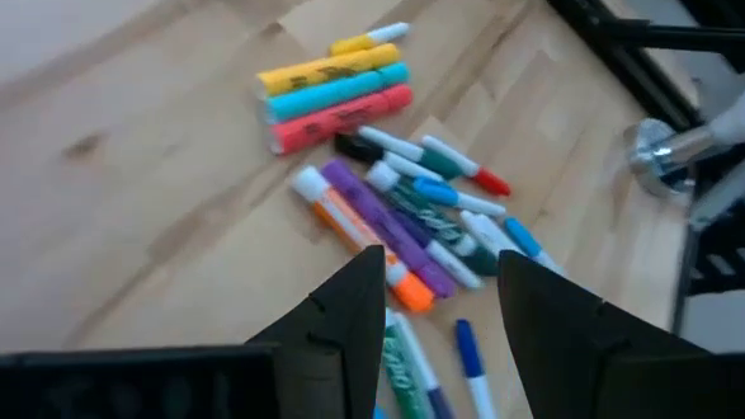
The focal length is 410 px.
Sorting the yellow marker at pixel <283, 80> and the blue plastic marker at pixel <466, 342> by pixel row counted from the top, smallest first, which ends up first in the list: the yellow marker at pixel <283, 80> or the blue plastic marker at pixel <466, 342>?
the yellow marker
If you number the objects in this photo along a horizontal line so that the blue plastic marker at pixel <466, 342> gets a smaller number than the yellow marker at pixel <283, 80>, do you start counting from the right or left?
right
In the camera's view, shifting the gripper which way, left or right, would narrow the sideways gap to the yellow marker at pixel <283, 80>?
left
